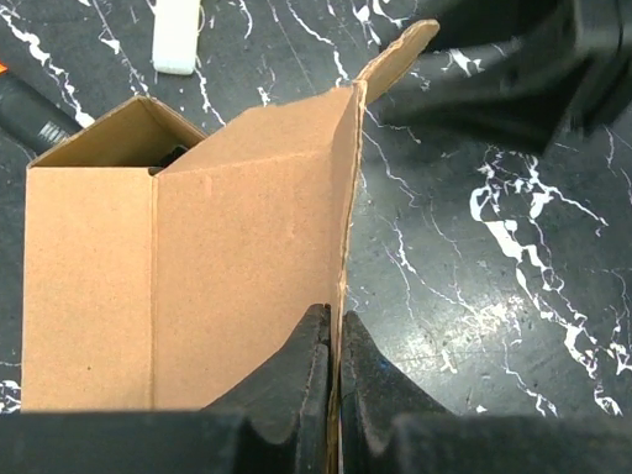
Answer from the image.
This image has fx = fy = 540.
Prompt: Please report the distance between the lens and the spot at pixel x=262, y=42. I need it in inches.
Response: Around 12.6 inches

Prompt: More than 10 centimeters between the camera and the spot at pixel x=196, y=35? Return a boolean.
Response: True

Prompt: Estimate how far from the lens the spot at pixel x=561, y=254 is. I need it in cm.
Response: Around 32.4 centimeters

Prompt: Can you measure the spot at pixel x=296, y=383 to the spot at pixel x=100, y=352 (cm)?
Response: Around 15.2 centimeters

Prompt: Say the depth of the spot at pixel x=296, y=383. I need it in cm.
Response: Around 9.0 centimeters

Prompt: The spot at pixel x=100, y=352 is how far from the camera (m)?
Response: Around 0.215 meters

